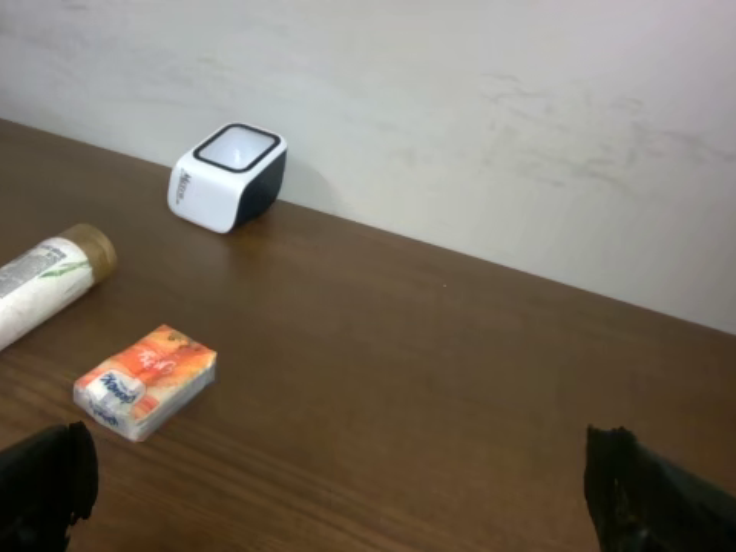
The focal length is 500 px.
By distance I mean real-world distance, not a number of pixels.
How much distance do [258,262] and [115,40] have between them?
0.36m

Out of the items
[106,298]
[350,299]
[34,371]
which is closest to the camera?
[34,371]

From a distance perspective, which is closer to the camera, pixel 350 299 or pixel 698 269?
pixel 350 299

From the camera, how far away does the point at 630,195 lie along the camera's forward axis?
0.55 m

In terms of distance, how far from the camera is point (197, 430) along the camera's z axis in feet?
0.97

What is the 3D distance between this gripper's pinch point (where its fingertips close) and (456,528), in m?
0.23

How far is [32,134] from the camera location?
647mm

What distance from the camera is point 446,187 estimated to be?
23.35 inches

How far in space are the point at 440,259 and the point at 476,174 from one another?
4.16 inches

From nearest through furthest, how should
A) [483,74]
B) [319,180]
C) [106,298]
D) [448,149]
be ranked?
[106,298]
[483,74]
[448,149]
[319,180]

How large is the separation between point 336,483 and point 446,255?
1.206 feet

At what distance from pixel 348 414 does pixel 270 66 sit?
0.42 metres

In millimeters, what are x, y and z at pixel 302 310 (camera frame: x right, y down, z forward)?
(-58, 30, 436)

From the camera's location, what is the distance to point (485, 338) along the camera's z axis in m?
0.47

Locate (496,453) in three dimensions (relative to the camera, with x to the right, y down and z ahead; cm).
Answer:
(8.6, 12.0, 34.4)

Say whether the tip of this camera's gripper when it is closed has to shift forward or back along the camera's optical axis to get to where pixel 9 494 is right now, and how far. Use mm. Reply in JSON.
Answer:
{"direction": "back", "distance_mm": 23}

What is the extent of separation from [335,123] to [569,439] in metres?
0.41

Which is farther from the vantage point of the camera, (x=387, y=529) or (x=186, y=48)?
(x=186, y=48)

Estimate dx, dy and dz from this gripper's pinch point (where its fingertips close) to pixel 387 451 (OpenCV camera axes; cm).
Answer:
(2.0, 7.8, 22.6)

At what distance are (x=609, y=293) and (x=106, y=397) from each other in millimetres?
551

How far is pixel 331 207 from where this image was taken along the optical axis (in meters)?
0.63

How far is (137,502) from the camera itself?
248 mm

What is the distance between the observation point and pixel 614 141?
1.749 feet

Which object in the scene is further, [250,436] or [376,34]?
[376,34]

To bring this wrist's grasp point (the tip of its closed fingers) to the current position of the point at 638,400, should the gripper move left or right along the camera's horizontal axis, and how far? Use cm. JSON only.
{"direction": "right", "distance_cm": 23.6}

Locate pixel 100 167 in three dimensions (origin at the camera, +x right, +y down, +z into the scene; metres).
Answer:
(-0.338, -0.136, 0.599)

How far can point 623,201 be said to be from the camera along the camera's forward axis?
55.8 cm
